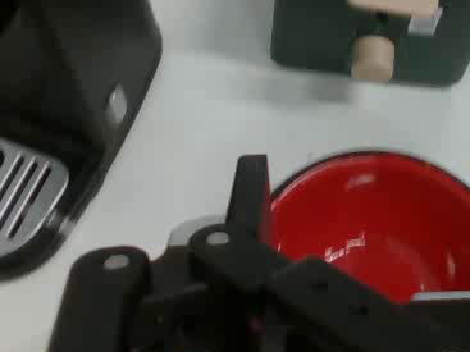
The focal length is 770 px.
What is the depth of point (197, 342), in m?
0.127
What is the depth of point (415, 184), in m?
0.460
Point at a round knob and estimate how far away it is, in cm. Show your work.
Pixel: (374, 53)
Opposite edges: (354, 57), (394, 60)
Size in the image = √((394 - 354)² + (60 - 57)²) = 40 px
Actual size ≈ 2.5 cm
Distance = focal length × actual size / size in the image = 770 × 2.5 / 40 = 48.1 cm
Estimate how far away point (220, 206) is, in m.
0.489
